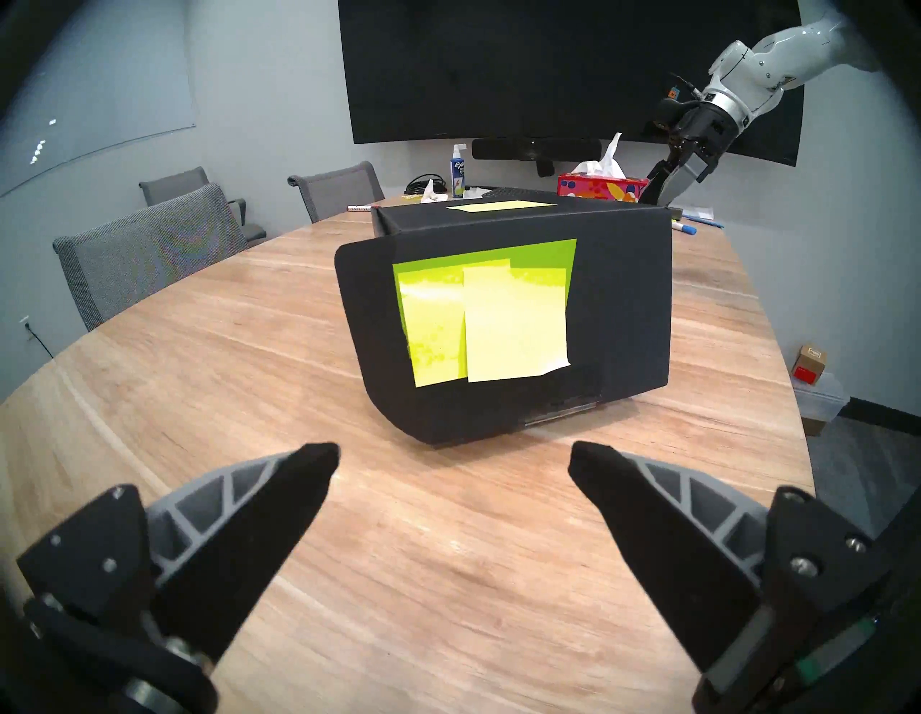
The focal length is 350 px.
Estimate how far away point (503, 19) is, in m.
0.96
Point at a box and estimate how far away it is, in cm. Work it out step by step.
Position in the image: (618, 310)
Edge pixels: (351, 334), (671, 290)
Size in pixels = sqrt((671 - 351)**2 + (334 - 290)**2) = 323 px
Physical size ~ 25.9 cm
Depth = focal length * physical size / size in pixels = 350 * 25.9 / 323 = 28.1 cm
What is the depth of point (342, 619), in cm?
18.7
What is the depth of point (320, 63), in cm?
138.8
